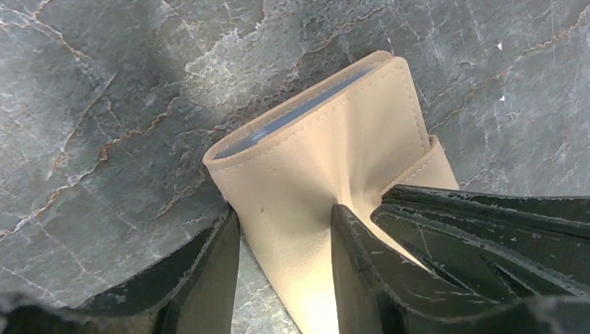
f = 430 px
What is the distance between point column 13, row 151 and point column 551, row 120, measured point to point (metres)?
0.23 metres
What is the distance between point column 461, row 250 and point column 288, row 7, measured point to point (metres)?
0.09 metres
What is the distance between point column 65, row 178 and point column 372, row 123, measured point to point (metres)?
0.10 metres
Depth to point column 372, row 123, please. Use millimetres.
144 millimetres
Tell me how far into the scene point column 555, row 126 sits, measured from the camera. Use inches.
8 inches
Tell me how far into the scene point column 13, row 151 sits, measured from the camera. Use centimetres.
12 centimetres
